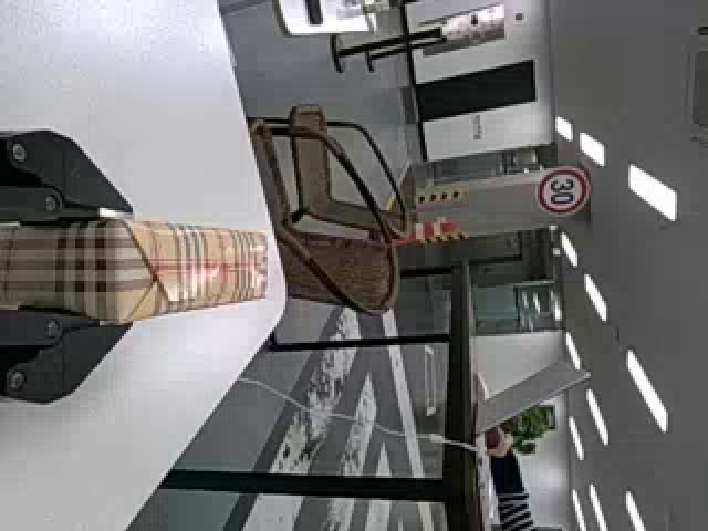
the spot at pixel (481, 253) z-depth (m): 10.49
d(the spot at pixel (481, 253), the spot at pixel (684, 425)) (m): 6.07
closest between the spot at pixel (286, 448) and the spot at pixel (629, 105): spot at pixel (286, 448)
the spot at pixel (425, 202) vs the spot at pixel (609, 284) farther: spot at pixel (425, 202)
